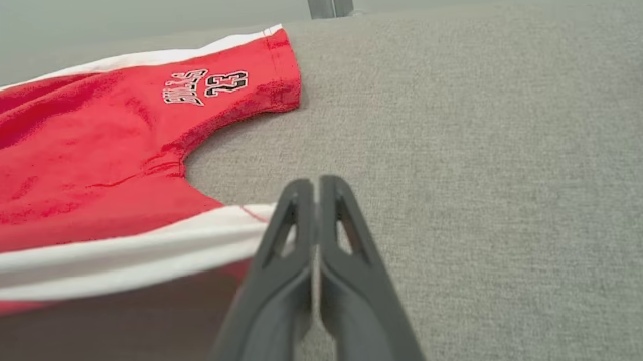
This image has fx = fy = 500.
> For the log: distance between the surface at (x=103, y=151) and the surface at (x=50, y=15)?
approximately 74.4 cm
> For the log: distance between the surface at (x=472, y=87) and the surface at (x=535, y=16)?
approximately 12.1 cm
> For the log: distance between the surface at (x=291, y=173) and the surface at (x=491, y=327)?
approximately 13.3 cm
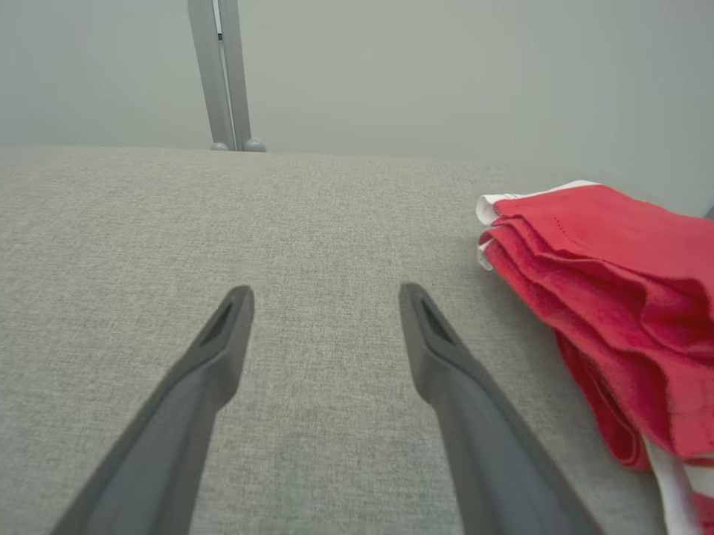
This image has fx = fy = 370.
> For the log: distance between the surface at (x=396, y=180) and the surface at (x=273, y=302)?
approximately 17.9 cm
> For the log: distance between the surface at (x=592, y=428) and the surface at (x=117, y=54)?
approximately 75.4 cm
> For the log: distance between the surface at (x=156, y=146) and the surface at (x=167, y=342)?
approximately 61.7 cm
